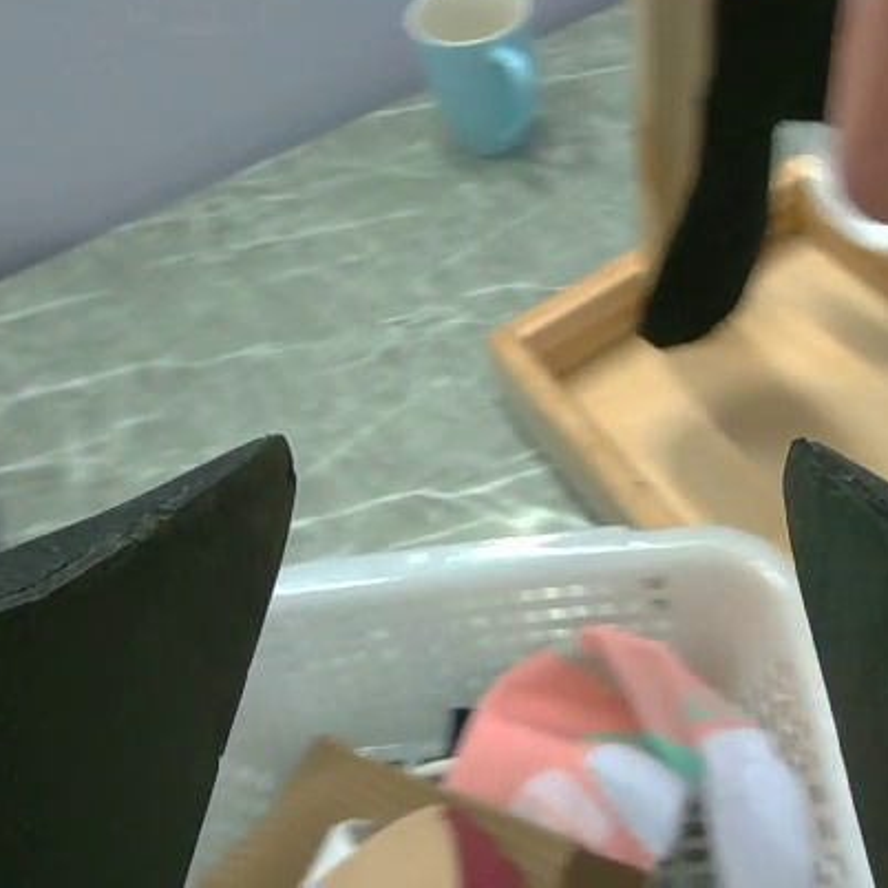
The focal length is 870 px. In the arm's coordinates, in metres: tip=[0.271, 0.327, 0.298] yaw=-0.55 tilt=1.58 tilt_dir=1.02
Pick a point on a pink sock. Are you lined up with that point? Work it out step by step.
Pink sock: pixel (601, 736)
Where the gripper would land if lowered straight down: (619, 784)
Gap right in the picture ≈ -0.007 m
Gap up in the picture ≈ 0.019 m
Picture right, in the arm's axes = (cos(yaw), sin(yaw)) = (cos(-0.55), sin(-0.55)) = (0.853, -0.523)
Picture up, in the arm's axes = (-sin(yaw), cos(yaw)) = (0.523, 0.853)
Move = gap right × picture right + gap up × picture up = -0.007 × (0.853, -0.523) + 0.019 × (0.523, 0.853) = (0.004, 0.020) m
Goal = tip + move = (0.271, 0.327) + (0.004, 0.020) = (0.275, 0.347) m
Distance to move = √(0.004² + 0.020²) = 0.02040 m
Lined up (within 0.02 m)? 0.02040 ≥ 0.02, so no
